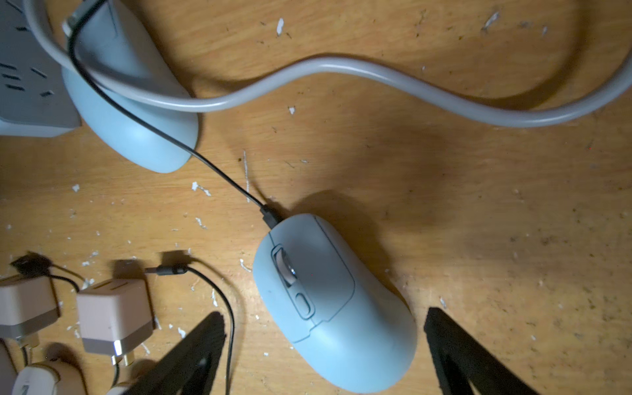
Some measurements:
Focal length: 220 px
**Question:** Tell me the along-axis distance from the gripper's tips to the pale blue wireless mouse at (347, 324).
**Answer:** 0.008 m

